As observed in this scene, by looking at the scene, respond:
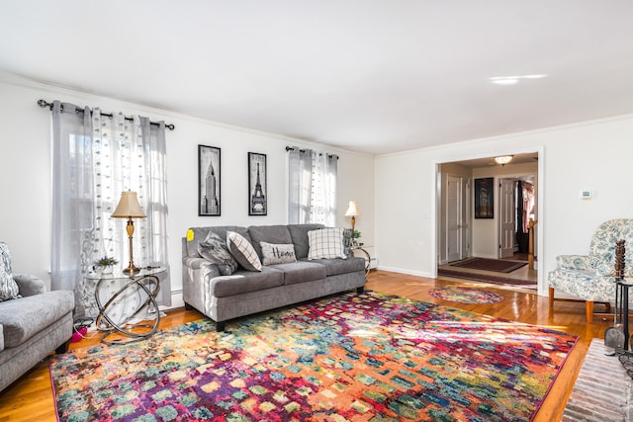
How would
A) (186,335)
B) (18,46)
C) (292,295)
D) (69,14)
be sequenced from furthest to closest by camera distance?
(292,295)
(186,335)
(18,46)
(69,14)

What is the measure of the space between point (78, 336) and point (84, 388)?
1.01 meters

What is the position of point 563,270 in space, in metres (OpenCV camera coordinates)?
(2.97, 0.72, 3.79)

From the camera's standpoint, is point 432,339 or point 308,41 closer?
point 308,41

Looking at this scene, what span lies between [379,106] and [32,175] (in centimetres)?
353

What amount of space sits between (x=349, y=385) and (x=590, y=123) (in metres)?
4.52

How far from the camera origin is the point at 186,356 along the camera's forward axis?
2.53m

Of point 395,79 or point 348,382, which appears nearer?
point 348,382

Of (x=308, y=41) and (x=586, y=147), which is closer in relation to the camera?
(x=308, y=41)

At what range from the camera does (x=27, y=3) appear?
181 cm

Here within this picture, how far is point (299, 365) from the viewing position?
238cm

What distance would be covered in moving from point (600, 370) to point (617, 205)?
2.62 metres

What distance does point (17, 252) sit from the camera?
2.88 meters

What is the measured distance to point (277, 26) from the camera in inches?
79.7

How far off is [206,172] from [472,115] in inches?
135

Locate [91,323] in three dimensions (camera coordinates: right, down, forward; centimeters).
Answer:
(-223, 112, 312)

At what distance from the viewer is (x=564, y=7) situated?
5.96 feet

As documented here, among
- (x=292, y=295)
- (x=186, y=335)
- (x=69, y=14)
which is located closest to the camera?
(x=69, y=14)

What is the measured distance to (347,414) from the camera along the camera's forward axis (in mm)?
1812

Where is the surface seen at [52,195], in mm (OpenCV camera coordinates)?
(-2510, -151, 2996)

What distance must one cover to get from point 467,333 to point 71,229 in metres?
3.96

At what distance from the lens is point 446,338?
2895 millimetres

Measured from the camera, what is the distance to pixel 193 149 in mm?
4027
